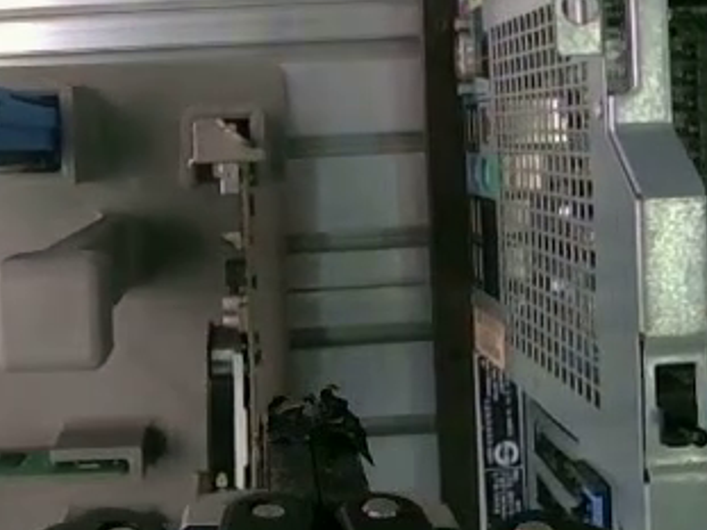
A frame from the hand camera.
Operator: Say the depth of the surface at column 619, row 437. Roughly is fine.
Robot: 24 centimeters.
Operator: Estimate the true distance between the surface at column 171, row 76 and the surface at column 78, row 89. Roughly is fine.
Robot: 4 centimeters.
Operator: So how far away from us is the surface at column 330, row 103 in this picture? Roughly is fine.
Robot: 37 centimeters.
